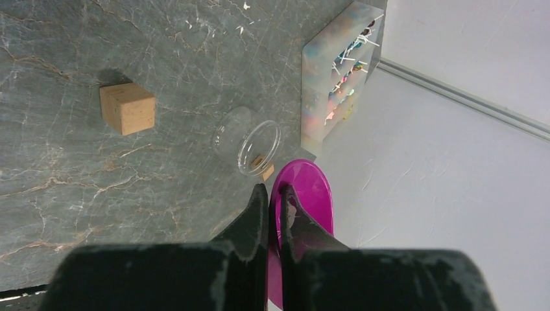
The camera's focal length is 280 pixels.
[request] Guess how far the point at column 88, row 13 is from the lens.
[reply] around 18.7 cm
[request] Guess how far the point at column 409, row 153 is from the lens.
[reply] around 82.9 cm
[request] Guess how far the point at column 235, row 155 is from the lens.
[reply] around 45.2 cm
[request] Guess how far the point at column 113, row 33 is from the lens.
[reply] around 20.7 cm
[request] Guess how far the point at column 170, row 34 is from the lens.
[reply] around 24.6 cm
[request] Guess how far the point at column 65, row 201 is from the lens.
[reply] around 24.6 cm
